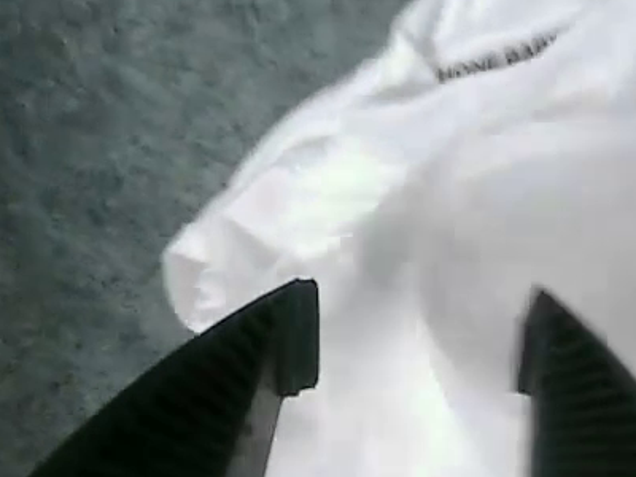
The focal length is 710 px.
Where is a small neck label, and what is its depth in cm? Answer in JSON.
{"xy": [535, 46], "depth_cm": 14.2}
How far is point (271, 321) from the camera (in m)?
0.12
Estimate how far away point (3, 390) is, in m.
0.20
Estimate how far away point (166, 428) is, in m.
0.09
